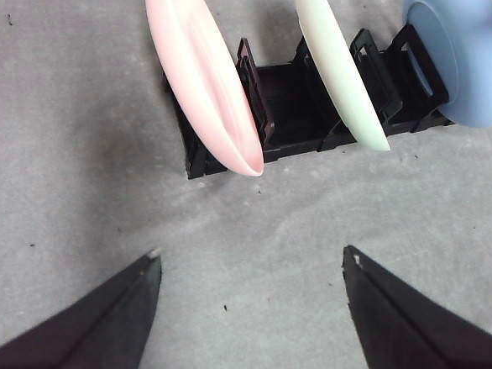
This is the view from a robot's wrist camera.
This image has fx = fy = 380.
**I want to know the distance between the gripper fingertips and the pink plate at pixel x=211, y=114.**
15.8 centimetres, roughly.

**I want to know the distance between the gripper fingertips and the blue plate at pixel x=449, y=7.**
36.9 centimetres, roughly.

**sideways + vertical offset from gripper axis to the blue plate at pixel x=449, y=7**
Shift 19.2 centimetres right and 8.7 centimetres up.

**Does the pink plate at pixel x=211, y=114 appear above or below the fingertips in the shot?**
In the shot, the pink plate at pixel x=211, y=114 is above the fingertips.

